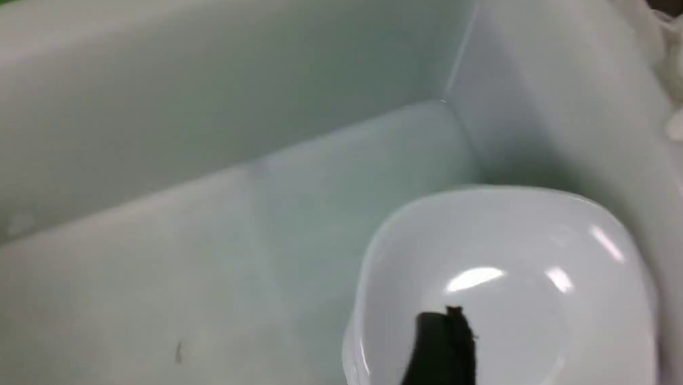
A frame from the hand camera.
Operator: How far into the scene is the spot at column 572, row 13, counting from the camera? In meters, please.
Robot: The spot at column 572, row 13 sits about 0.288 m away.
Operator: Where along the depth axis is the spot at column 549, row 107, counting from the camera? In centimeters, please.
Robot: About 30.6 cm.
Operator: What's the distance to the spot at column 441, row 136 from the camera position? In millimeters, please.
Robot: About 424 mm from the camera.
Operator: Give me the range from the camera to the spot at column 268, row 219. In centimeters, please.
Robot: Looks like 41.4 cm.
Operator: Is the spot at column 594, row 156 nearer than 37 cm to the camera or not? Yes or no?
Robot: Yes.
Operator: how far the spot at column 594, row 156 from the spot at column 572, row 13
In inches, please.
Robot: Straight line: 2.7 in.
